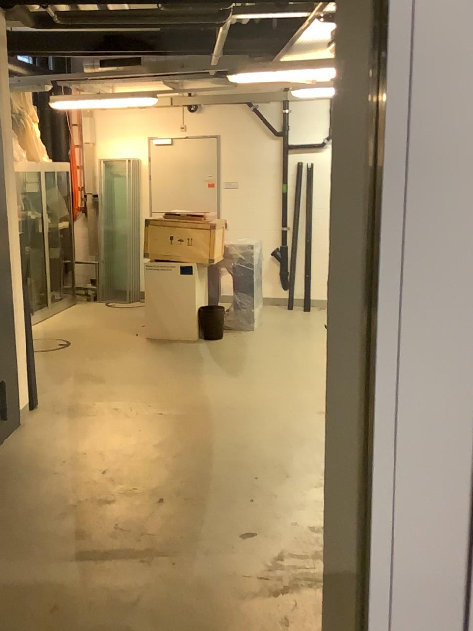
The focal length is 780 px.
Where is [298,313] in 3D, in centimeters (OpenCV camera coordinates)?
(24, -1, 302)

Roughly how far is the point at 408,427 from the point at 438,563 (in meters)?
0.14

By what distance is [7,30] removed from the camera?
2.68m

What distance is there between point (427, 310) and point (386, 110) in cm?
18

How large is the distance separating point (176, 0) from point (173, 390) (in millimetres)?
1554

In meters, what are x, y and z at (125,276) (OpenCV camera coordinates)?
(-0.21, -0.07, 1.50)

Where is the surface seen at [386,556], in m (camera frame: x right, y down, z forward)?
(0.14, 0.23, 0.75)

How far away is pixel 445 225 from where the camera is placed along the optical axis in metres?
0.69

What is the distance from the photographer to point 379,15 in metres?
0.66

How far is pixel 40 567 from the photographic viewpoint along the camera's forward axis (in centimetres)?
353

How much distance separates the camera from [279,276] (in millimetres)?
2993

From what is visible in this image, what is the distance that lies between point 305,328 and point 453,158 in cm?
232

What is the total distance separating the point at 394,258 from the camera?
2.28 feet

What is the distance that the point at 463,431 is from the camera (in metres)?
0.73

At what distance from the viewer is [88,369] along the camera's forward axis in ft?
5.75

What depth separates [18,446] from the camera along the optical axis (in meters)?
2.81

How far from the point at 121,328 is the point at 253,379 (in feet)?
4.25
